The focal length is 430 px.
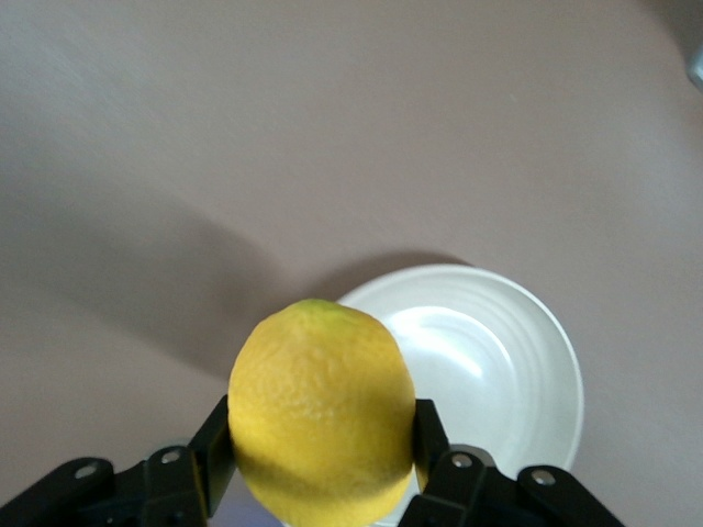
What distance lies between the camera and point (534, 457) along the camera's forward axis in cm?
27.6

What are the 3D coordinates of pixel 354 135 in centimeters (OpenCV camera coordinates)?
(0.0, -7.4, 23.8)

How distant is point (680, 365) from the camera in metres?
0.317

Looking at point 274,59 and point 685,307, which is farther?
point 685,307

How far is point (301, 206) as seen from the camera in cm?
23.7

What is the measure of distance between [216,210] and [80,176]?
2.63 inches

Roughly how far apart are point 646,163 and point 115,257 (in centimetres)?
33.4

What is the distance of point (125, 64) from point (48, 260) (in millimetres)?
105

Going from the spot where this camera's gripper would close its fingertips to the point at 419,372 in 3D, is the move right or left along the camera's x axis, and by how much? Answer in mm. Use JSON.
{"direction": "right", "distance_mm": 49}

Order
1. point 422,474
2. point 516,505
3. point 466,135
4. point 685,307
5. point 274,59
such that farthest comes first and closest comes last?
point 685,307, point 466,135, point 274,59, point 422,474, point 516,505

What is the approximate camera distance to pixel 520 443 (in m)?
0.277

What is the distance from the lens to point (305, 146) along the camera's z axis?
233mm

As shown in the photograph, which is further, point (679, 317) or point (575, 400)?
point (679, 317)

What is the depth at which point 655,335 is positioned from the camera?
0.307 metres

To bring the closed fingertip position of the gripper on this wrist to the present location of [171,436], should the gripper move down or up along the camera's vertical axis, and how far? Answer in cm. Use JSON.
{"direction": "down", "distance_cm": 3.3}

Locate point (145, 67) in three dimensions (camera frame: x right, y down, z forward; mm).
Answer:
(-104, -100, 210)

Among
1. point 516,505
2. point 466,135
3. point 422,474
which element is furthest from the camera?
point 466,135

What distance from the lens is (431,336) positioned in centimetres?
25.5

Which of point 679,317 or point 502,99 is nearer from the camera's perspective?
point 502,99

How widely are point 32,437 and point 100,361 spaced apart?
0.171 feet

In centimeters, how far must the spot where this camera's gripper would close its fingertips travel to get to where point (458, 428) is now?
13.5

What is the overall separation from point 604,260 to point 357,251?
17.3 centimetres

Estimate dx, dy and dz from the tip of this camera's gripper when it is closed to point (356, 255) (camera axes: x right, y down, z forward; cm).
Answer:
(1.1, -7.0, 8.4)

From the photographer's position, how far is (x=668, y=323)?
30.8 cm

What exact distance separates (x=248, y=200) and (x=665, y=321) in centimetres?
30.3

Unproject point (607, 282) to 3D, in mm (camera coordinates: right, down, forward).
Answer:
(174, 10, 291)

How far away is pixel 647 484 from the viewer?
326 mm
